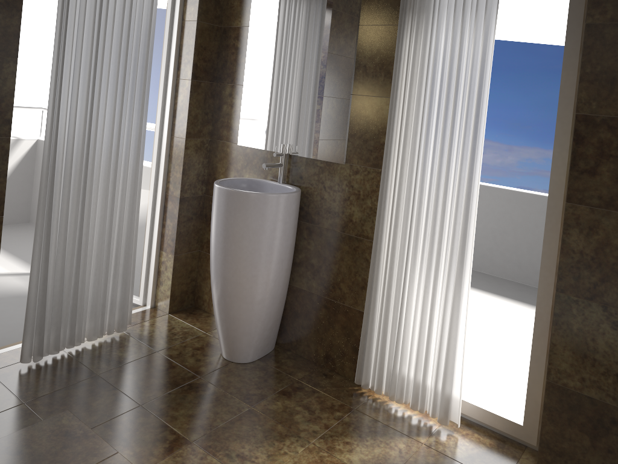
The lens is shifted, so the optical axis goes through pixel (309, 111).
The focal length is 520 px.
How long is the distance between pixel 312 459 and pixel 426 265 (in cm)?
90

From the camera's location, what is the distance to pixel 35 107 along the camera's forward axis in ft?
16.0

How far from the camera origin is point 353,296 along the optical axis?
104 inches

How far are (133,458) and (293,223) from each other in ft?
3.85

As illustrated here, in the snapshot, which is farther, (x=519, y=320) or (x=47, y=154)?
(x=519, y=320)

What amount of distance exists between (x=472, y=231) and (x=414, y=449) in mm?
914

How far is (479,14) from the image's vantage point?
2284 mm

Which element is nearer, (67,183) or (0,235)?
(0,235)

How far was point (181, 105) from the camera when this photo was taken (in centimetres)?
318

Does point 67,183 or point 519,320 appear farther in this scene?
point 519,320

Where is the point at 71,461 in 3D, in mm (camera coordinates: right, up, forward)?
(-774, -1137, 1699)

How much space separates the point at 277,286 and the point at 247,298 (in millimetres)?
164

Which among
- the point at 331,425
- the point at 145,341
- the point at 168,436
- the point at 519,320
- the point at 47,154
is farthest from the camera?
the point at 519,320

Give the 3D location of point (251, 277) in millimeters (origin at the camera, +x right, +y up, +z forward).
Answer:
(-280, -812, 2559)

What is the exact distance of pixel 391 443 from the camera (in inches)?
84.6

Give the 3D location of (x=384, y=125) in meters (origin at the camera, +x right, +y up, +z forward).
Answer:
(0.37, -0.07, 2.57)

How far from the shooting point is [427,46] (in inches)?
95.7

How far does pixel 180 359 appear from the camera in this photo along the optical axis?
265 cm

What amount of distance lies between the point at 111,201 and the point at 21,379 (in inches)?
34.1

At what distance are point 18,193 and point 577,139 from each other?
468 cm

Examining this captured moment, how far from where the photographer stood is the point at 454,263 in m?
2.31

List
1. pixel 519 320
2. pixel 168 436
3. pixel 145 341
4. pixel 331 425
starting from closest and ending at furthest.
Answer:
pixel 168 436 < pixel 331 425 < pixel 145 341 < pixel 519 320

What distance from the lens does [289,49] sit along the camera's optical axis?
2948mm
